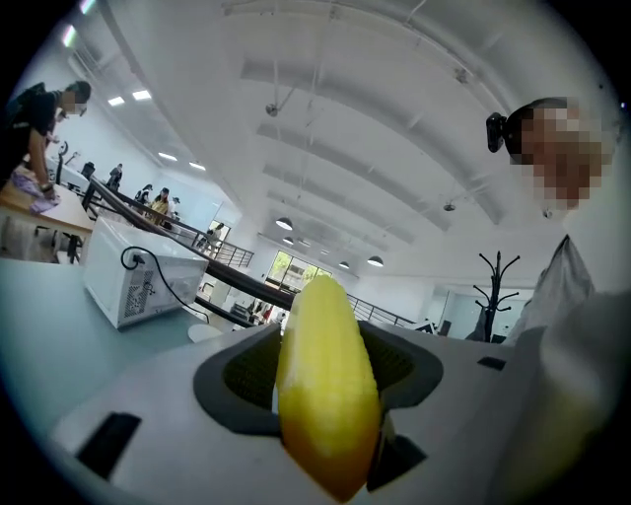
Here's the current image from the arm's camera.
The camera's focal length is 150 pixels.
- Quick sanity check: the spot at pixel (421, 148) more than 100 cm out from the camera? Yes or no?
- yes
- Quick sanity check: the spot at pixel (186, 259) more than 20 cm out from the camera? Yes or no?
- yes
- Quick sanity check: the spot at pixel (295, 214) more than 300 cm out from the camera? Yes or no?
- yes
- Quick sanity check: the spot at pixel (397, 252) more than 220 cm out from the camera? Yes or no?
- yes
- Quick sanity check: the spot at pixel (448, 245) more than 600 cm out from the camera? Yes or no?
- no
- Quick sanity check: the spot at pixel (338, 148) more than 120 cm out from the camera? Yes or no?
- yes
